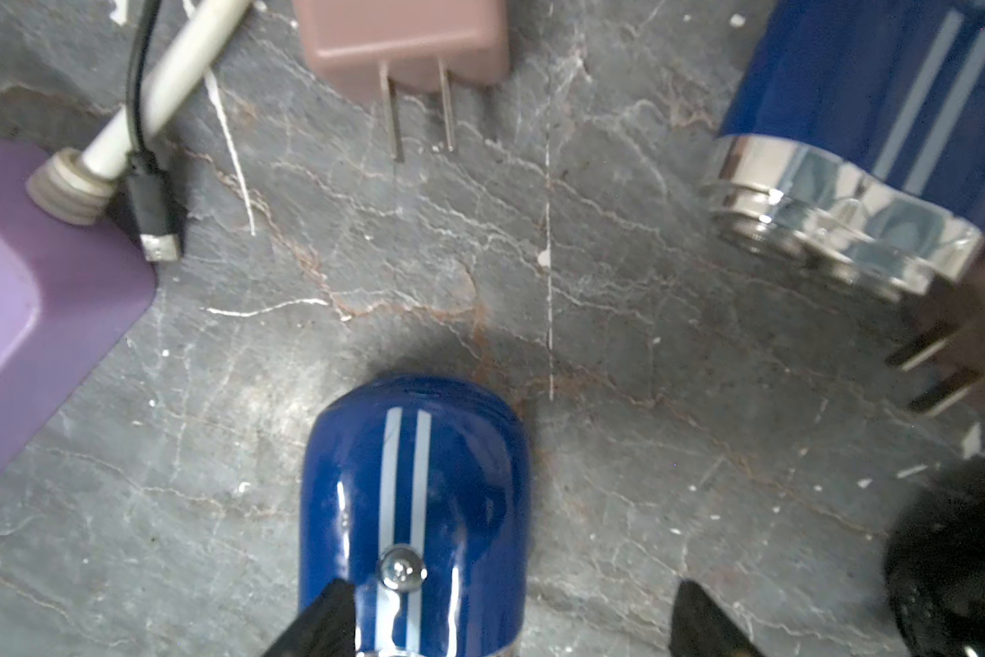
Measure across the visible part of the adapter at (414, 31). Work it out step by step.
Real size ≈ 4.0 cm
Edge pixels: (301, 39), (507, 26)
Apparent size = √((507 - 301)² + (39 - 26)²) = 206 px
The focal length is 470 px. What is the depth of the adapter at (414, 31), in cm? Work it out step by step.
Distance = focal length × real size / apparent size = 470 × 4.0 / 206 = 9.1 cm
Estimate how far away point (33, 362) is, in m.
0.105
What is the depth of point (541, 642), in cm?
14.3
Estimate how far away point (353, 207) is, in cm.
12.0
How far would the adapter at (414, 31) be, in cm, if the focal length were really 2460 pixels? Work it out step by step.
Distance = focal length × real size / apparent size = 2460 × 4.0 / 206 = 47.8 cm
